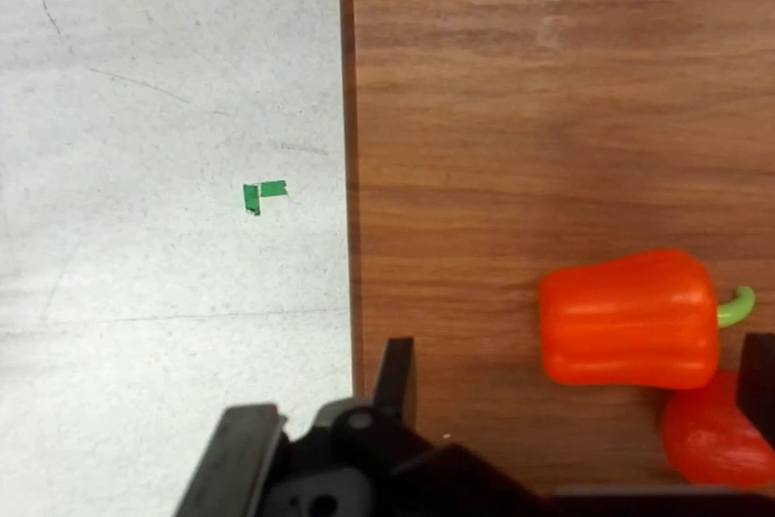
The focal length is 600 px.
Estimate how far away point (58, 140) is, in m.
0.931
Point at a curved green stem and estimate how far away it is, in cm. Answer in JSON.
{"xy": [735, 310], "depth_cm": 20.2}
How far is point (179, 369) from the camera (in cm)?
98.3
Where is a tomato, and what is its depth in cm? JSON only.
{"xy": [720, 453], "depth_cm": 20.2}
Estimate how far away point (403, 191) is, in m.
0.225
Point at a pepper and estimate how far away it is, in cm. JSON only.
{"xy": [633, 320], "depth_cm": 19.1}
